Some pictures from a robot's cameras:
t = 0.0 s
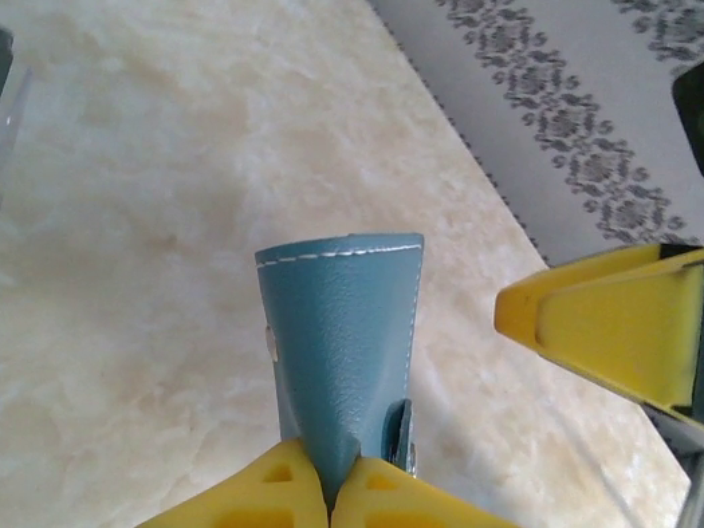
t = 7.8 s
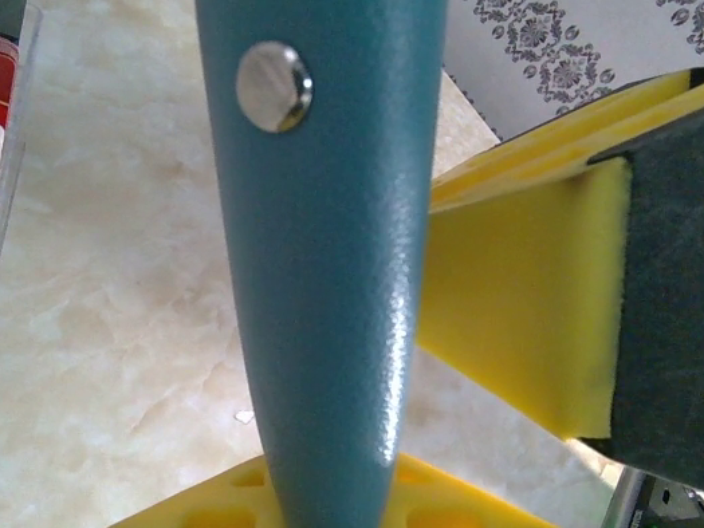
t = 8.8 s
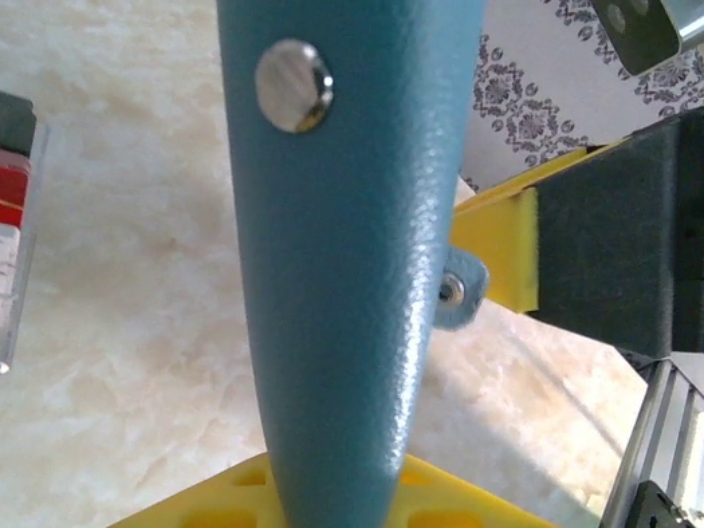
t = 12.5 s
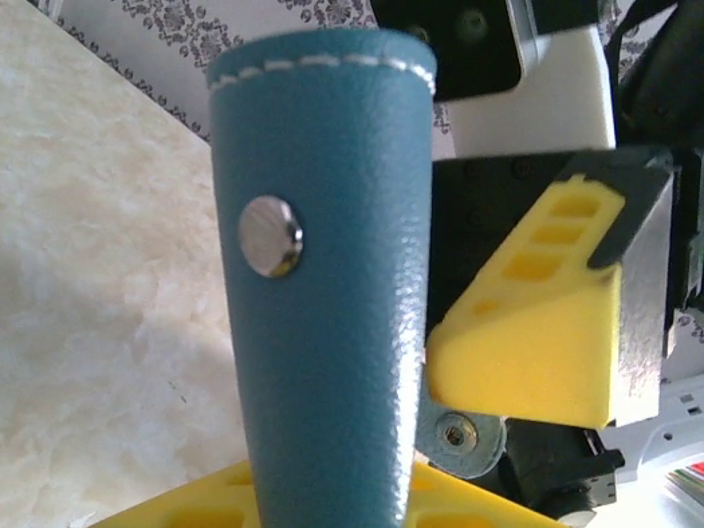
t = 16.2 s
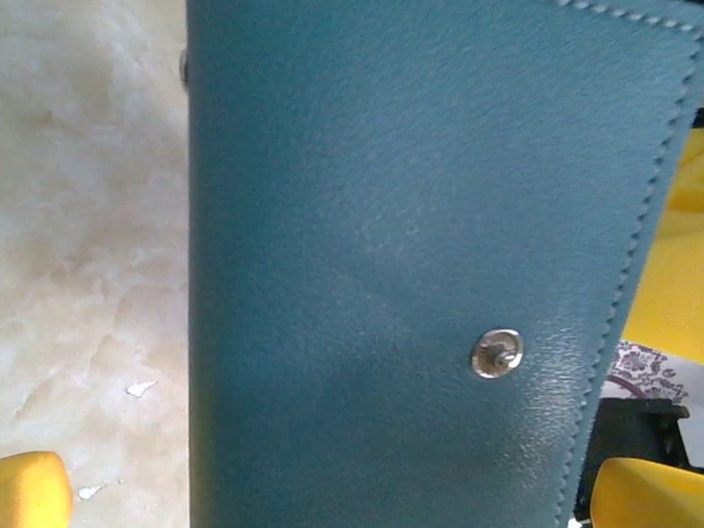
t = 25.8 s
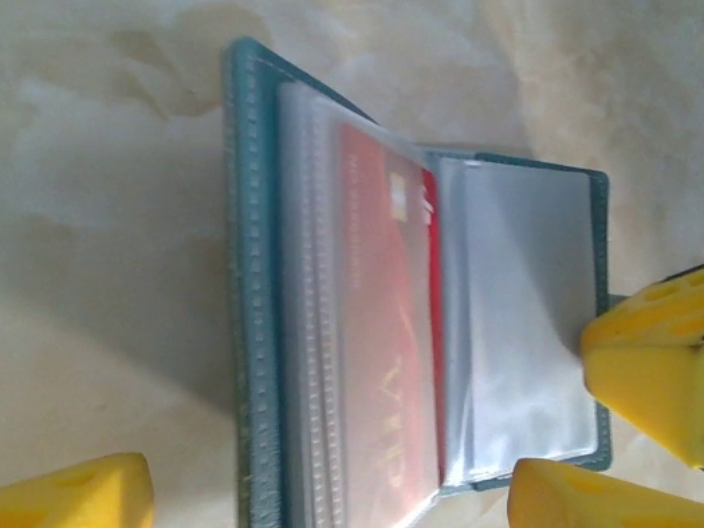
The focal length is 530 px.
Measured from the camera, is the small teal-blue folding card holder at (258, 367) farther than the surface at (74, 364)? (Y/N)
N.

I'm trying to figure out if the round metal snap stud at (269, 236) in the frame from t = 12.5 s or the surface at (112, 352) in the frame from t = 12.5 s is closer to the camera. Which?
The round metal snap stud at (269, 236) in the frame from t = 12.5 s.

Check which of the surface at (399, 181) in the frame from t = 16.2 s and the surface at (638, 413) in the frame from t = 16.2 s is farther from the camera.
The surface at (638, 413) in the frame from t = 16.2 s.

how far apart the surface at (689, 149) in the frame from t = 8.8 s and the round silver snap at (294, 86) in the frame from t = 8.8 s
13.1cm.

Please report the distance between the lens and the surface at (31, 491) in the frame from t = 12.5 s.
29.0cm.

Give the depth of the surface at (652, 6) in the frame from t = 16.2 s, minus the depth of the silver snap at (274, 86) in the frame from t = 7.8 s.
2.3cm.

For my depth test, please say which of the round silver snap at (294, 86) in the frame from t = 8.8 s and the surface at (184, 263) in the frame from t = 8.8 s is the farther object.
The surface at (184, 263) in the frame from t = 8.8 s.

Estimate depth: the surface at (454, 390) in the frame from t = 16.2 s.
7.3cm.

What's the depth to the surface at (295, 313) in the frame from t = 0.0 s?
8.3cm.

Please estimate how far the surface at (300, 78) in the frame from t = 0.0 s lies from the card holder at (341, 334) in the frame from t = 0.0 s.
40.5cm.

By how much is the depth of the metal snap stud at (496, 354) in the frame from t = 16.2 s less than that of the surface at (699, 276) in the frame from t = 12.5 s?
8.3cm.

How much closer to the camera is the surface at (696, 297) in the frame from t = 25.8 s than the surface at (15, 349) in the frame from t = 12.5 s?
18.1cm.

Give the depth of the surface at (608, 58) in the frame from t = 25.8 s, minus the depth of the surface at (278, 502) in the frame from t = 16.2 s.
15.1cm.

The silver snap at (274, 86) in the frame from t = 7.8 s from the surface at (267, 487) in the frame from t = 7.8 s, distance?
5.8cm.

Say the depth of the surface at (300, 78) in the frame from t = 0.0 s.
45.0cm.

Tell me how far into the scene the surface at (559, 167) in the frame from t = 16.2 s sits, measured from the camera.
6.7cm.

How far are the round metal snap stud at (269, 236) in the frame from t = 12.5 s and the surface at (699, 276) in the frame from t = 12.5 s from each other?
15.4cm.

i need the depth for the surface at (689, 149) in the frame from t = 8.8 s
13.7cm.

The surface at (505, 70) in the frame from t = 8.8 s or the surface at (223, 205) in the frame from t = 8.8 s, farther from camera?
The surface at (505, 70) in the frame from t = 8.8 s.

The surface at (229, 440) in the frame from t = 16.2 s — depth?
7.0cm.

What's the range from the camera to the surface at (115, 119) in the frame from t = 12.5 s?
58.6cm.

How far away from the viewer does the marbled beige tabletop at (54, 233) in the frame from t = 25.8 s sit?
10.7cm.

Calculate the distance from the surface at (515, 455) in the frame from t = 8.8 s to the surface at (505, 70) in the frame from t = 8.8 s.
44.6cm.

